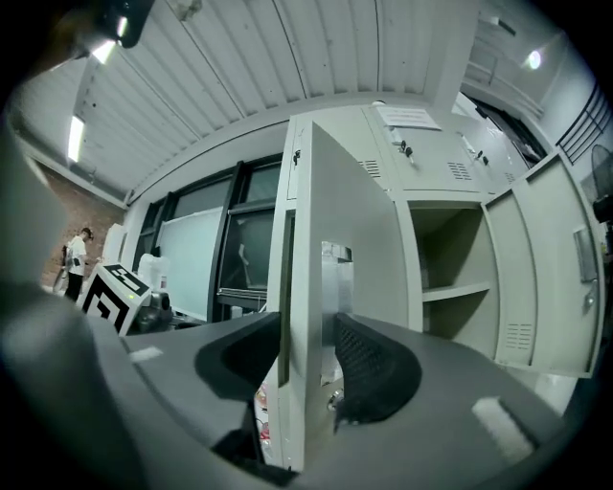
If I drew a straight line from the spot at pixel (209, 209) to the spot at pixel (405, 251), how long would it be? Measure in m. About 2.00 meters.
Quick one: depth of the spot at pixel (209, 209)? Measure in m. About 1.58 meters.
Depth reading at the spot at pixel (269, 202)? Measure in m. About 1.22 meters.
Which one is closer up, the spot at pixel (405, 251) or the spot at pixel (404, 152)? The spot at pixel (405, 251).
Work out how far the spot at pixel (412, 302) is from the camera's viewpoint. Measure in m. About 0.23 meters.
